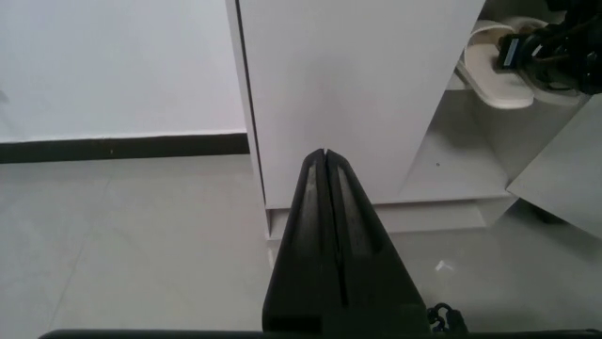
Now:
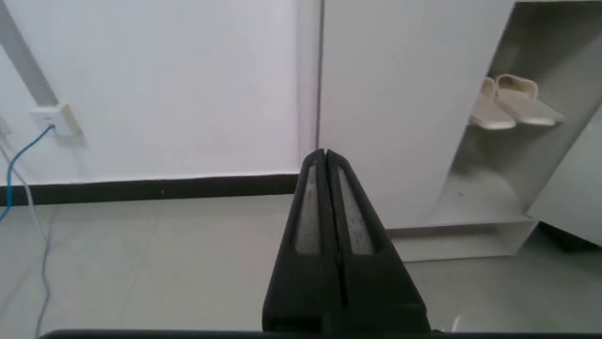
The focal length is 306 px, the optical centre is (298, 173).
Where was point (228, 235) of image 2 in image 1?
[178, 202]
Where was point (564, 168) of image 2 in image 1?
[558, 142]
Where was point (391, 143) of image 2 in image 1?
[339, 112]
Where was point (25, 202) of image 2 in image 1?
out of view
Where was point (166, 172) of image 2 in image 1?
[108, 131]
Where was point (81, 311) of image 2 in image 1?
[16, 283]
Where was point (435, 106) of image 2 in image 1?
[393, 66]
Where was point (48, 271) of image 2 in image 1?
out of view
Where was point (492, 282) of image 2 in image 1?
[461, 260]
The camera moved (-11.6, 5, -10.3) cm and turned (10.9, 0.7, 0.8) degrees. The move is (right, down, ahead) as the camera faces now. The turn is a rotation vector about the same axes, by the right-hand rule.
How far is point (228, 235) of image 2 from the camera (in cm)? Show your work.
Same point in image 1: (178, 202)
Lens distortion: small
Corrected for the turn = (178, 202) rotated by (-10.9, -0.7, -0.8) degrees = (170, 265)
Disparity in x = 170 - 228 = -58 px
Pixels from centre = 170 - 298 = -128 px
Depth = (focal length × move right - pixels from centre × move ahead) / disparity = (306 × (-11.6) - (-128) × (-10.3)) / (-58) = (-3549.6 - 1318.4) / (-58) = -4868 / (-58) = 83.9 cm
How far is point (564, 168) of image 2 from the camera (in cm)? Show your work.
Same point in image 1: (558, 142)
Lens distortion: too large to triangulate
Estimated depth ≈ 61.5 cm
